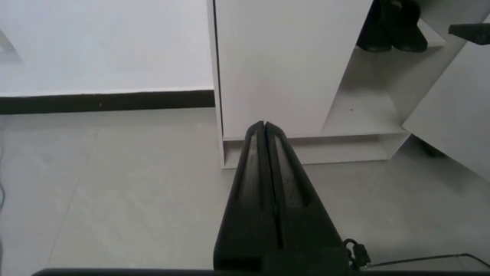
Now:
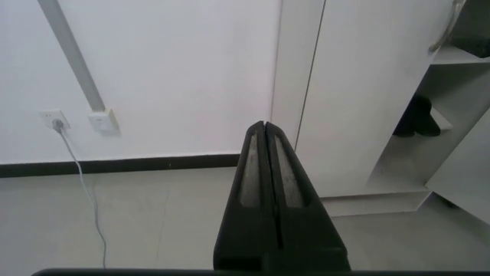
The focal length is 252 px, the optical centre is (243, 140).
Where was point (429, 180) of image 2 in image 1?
[408, 119]
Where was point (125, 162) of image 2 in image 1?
[39, 99]
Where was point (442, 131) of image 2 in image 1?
[430, 47]
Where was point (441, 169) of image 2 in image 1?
[425, 101]
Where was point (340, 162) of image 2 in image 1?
[284, 85]
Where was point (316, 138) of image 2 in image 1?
[239, 39]
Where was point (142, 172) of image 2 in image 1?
[65, 113]
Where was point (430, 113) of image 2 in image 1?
[417, 23]
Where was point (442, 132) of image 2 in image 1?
[431, 49]
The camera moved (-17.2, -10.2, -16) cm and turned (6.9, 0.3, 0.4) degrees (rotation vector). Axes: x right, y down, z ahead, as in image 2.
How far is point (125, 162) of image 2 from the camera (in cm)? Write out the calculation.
Same point in image 1: (39, 99)
Lens distortion: small
With the camera's turn undone = (39, 99) rotated by (-6.9, -0.3, -0.4) degrees = (39, 131)
Shift in x = 39 - 125 = -86 px
Pixels from centre = 39 - 243 = -204 px
Depth = (focal length * move right - pixels from centre * move ahead) / shift = (252 * (-17.2) - (-204) * (-16)) / (-86) = (-4334.4 - 3264) / (-86) = -7598.4 / (-86) = 88.4 cm
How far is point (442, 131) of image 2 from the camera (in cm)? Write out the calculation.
Same point in image 1: (430, 47)
Lens distortion: small
With the camera's turn undone = (430, 47) rotated by (-6.9, -0.3, -0.4) degrees = (421, 79)
Shift in y = 79 - 131 = -52 px
Pixels from centre = 79 - 140 = -61 px
Depth = (focal length * move down - pixels from centre * move ahead) / shift = (252 * (-10.2) - (-61) * (-16)) / (-52) = (-2570.4 - 976) / (-52) = -3546.4 / (-52) = 68.2 cm
